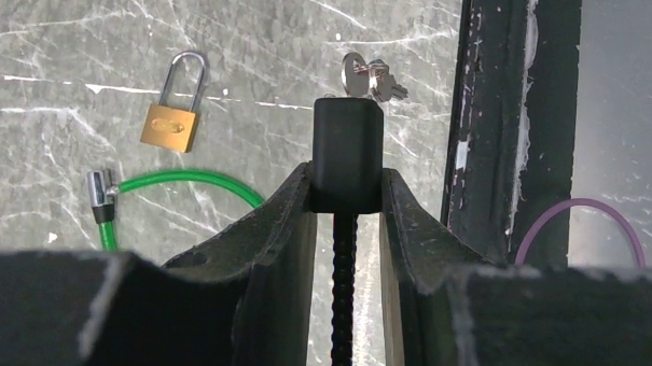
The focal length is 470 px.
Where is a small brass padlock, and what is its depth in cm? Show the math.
Position in the image: (171, 124)
Endpoints: (165, 147), (189, 51)
Size in the image = √((189 - 165)² + (147 - 51)²) = 99 px
Physical size ≈ 11.6 cm
Distance from the camera = focal length × physical size / size in the image = 470 × 11.6 / 99 = 55.1 cm
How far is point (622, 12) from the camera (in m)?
0.49
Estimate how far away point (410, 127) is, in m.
0.50
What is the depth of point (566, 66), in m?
0.49
